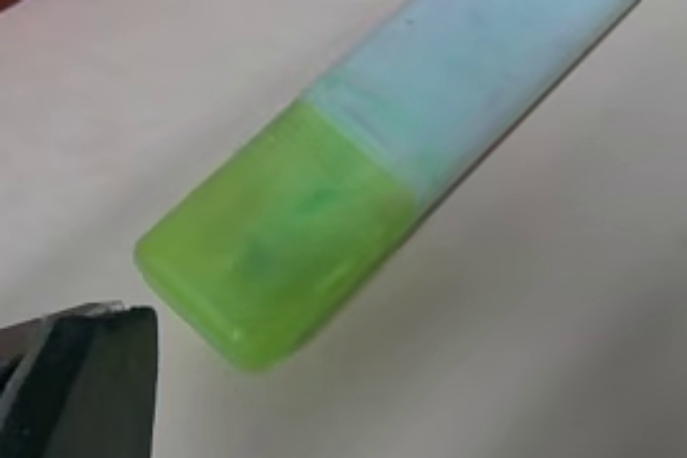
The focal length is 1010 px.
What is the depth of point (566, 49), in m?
0.15
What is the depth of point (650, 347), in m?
0.14
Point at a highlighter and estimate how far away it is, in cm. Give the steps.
Position in the image: (270, 245)
Edges: (370, 36), (485, 151)
Size in pixels = √((485 − 370)² + (151 − 36)²) = 163 px
True size ≈ 2.3 cm
Depth = focal length × true size / size in pixels = 1010 × 2.3 / 163 = 14.3 cm
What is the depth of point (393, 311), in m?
0.14
